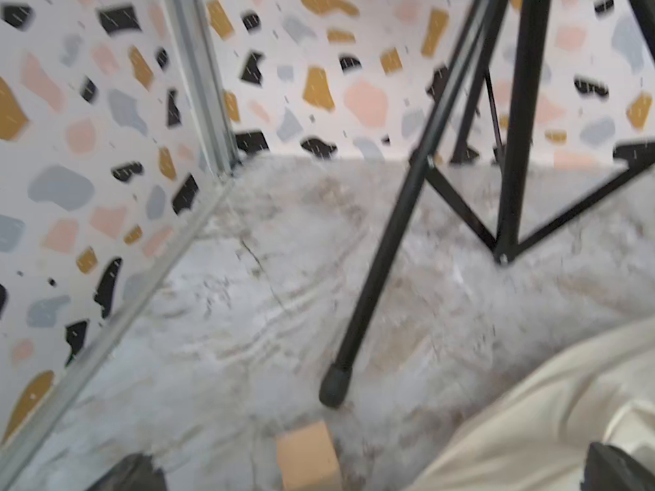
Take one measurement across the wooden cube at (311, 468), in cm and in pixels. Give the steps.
Physical span: about 2.8 cm
Edges: (282, 477), (337, 461)
Span in the image = sqrt((337 - 282)^2 + (477 - 461)^2) = 57 px
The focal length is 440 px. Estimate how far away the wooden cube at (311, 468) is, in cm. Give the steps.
Distance = focal length * physical span / span in the image = 440 * 2.8 / 57 = 21.6 cm
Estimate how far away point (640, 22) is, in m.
0.259
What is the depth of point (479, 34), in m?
0.233
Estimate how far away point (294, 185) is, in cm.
48.0
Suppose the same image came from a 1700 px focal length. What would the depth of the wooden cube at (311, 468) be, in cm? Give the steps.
Distance = focal length * physical span / span in the image = 1700 * 2.8 / 57 = 83.5 cm
